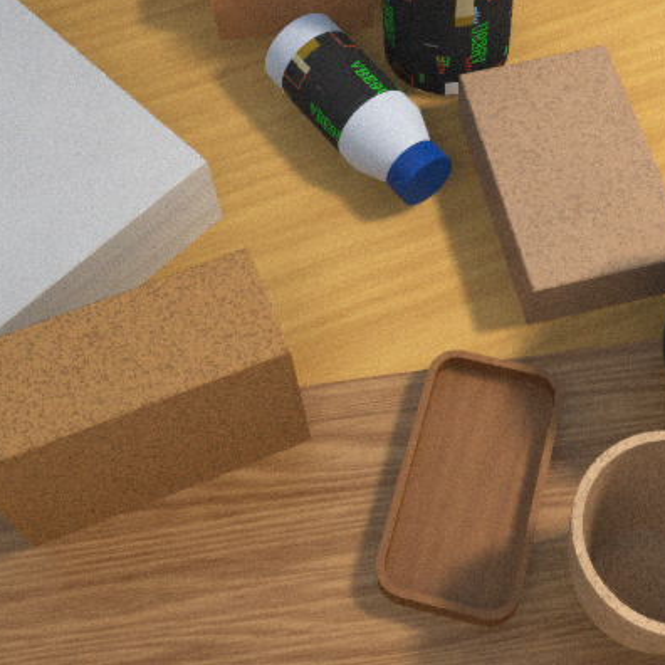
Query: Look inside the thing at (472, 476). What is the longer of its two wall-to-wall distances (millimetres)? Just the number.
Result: 105
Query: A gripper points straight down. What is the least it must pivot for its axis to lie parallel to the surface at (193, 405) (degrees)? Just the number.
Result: 0
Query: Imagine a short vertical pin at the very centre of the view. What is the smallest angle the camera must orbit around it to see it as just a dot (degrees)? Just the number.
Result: 27
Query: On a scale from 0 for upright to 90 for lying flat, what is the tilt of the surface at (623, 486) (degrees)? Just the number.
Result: 8
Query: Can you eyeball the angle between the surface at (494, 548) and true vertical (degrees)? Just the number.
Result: 90
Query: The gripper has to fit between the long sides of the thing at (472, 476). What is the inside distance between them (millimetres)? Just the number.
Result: 53
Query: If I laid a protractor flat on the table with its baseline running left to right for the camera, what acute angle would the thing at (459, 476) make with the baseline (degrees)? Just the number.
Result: 74
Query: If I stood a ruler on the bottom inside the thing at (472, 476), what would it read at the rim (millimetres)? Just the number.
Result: 10
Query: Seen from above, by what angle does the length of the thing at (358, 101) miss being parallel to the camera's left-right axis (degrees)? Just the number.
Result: 54
